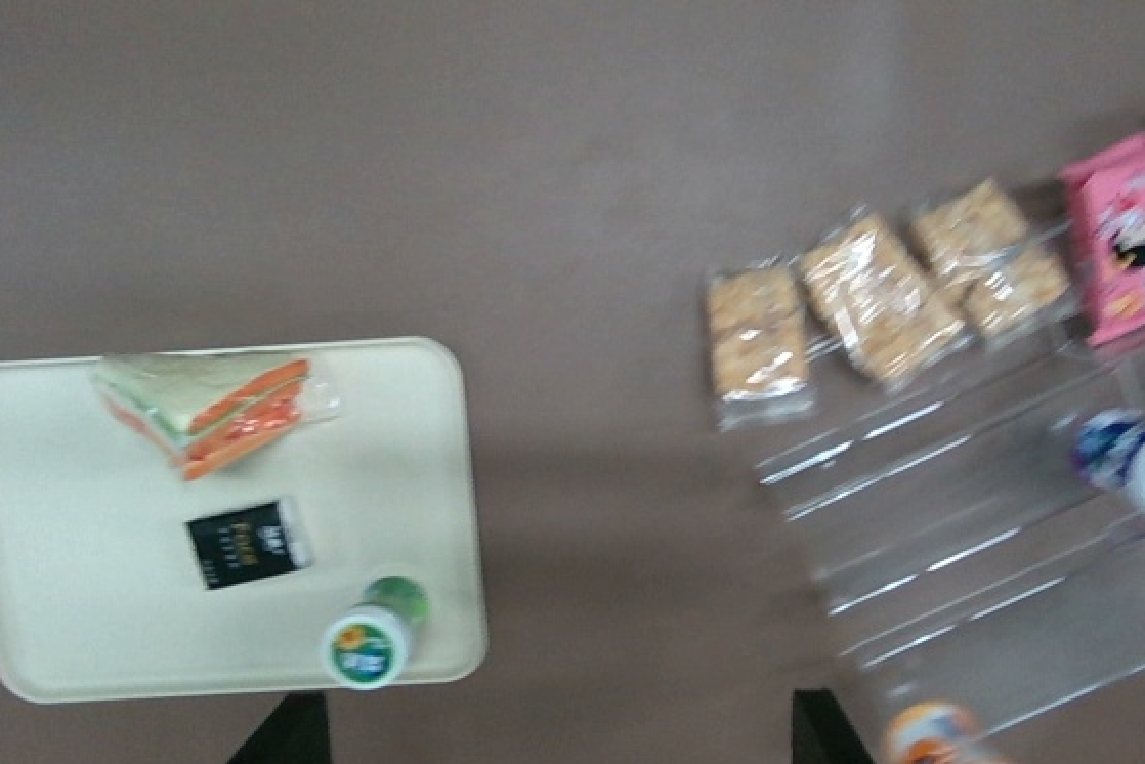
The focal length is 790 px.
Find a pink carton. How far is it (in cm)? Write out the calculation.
Pixel: (1125, 250)
Opposite edges: (1108, 149), (1138, 327)
Size in pixels = sqrt((1138 - 1108)**2 + (327 - 149)**2) = 181 px
True size ~ 11.7 cm
Depth = focal length * true size / size in pixels = 790 * 11.7 / 181 = 51.1 cm
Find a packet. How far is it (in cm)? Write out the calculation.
Pixel: (869, 291)
Opposite edges: (826, 238), (926, 365)
Size in pixels = sqrt((926 - 826)**2 + (365 - 238)**2) = 162 px
True size ~ 11.1 cm
Depth = focal length * true size / size in pixels = 790 * 11.1 / 162 = 54.1 cm
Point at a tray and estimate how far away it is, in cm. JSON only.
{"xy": [101, 611], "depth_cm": 60.8}
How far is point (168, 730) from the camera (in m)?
0.62
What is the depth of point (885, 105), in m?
0.55
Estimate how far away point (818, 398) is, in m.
0.58
